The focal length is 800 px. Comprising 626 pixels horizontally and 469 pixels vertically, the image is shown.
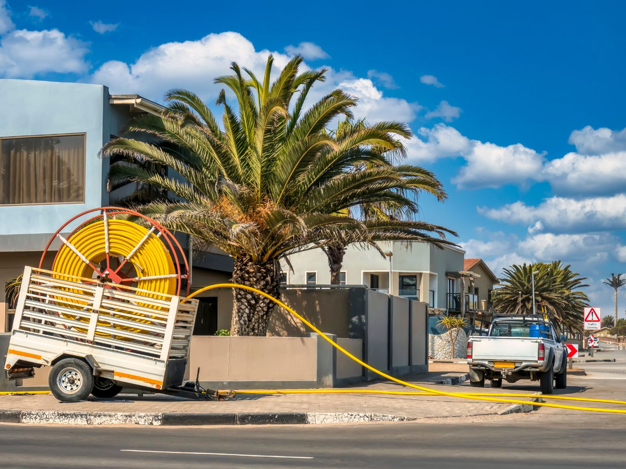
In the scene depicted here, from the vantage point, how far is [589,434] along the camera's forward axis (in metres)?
10.7

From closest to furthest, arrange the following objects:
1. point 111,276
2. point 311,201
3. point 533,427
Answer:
point 533,427 < point 111,276 < point 311,201

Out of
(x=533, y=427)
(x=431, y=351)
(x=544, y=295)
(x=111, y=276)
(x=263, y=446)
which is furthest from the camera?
(x=544, y=295)

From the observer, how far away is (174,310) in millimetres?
13019

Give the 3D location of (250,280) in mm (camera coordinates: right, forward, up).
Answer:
(-1399, 17918, -1031)

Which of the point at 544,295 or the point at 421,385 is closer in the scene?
the point at 421,385

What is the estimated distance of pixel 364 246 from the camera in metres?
20.4

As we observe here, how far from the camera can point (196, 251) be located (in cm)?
2135

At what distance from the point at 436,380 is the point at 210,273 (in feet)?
25.1

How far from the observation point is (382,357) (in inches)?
851

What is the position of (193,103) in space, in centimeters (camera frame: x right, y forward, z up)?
(-269, 1818, 297)

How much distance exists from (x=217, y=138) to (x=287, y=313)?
17.6ft

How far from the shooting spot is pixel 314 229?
57.4 feet

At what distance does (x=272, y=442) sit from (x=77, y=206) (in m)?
11.6

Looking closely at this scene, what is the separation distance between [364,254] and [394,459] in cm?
4546

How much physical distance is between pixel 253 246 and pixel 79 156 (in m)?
5.47

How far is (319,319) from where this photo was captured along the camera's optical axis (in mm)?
20843

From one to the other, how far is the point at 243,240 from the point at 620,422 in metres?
8.10

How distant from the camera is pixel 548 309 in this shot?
66094 mm

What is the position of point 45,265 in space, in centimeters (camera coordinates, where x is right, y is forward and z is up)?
(-683, 2057, -80)

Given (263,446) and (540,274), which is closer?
(263,446)

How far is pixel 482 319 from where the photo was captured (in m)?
25.0

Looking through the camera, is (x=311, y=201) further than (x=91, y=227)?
Yes
